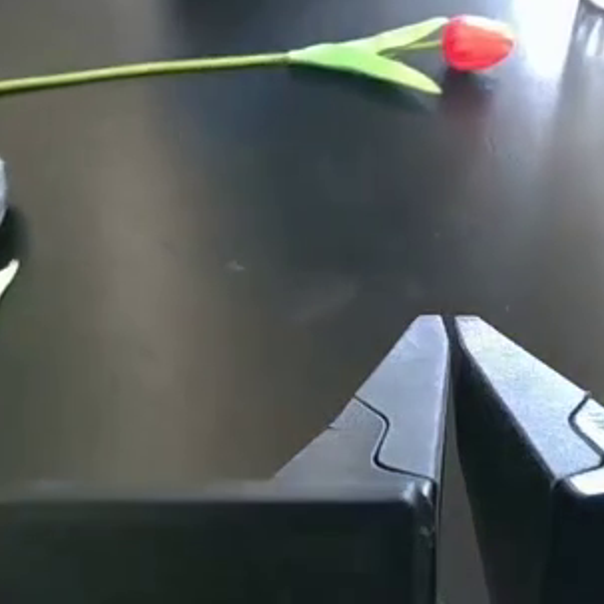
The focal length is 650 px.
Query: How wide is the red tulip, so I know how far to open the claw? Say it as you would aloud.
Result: four centimetres
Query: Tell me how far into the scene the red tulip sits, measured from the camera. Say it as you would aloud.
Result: forty-two centimetres
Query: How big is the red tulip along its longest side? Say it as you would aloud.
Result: five centimetres
